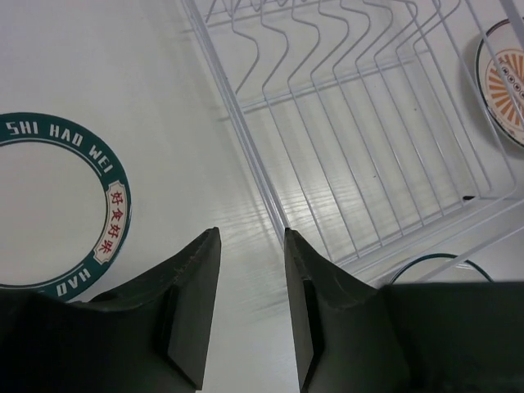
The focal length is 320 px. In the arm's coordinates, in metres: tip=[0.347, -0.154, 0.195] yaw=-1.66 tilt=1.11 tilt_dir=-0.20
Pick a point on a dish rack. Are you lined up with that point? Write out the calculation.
Dish rack: at (375, 151)
Going straight down, the gripper lands at: (218, 255)
Error right in the picture ≈ 0.186 m
Error up in the picture ≈ 0.123 m
Picture right, in the arm's axes = (cos(yaw), sin(yaw)) = (cos(-1.66), sin(-1.66)) = (-0.089, -0.996)
Picture up, in the arm's axes = (-sin(yaw), cos(yaw)) = (0.996, -0.089)
Move = error right · picture right + error up · picture up = 0.186 · (-0.089, -0.996) + 0.123 · (0.996, -0.089) = (0.106, -0.196) m
New position = tip + move = (0.347, -0.154) + (0.106, -0.196) = (0.453, -0.350) m
Length of the move = √(0.106² + (-0.196)²) = 0.223 m
Lined up (within 0.02 m)? 0.223 ≥ 0.02, so no
